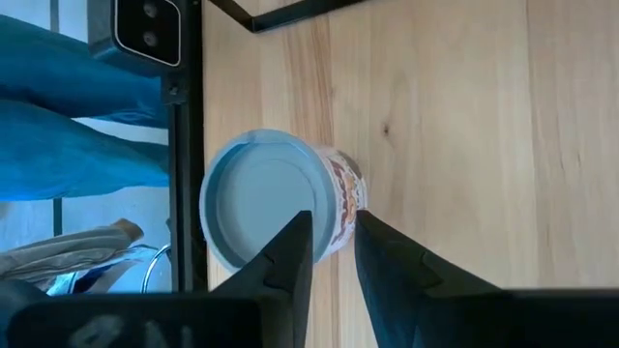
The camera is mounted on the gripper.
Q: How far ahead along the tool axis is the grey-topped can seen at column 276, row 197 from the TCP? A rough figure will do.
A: Looks like 2 centimetres.
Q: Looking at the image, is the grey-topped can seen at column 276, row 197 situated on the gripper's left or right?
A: Left, I think.
